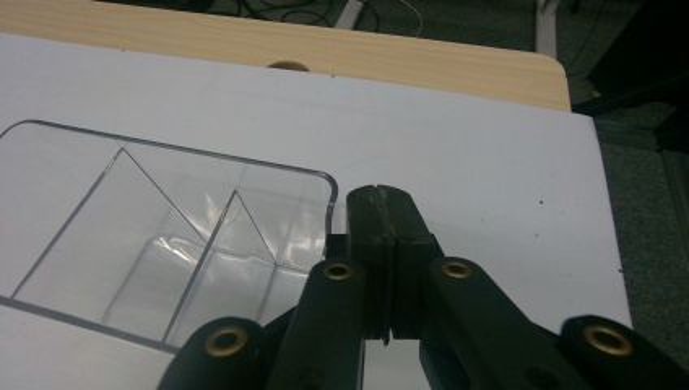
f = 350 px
Operator: Estimate how far from the lens pixel 361,247 is. [centimeters] Roughly is fine.
Robot: 8cm
Operator: How far away from the viewer does pixel 631,229 sit? [centimeters] Roughly is fine.
Robot: 93cm
Operator: What's the camera depth reading for pixel 99,322? [centimeters] Roughly is fine.
Robot: 19cm
Operator: distance camera pixel 580,184
[centimeters] Roughly is fine.
Robot: 23cm
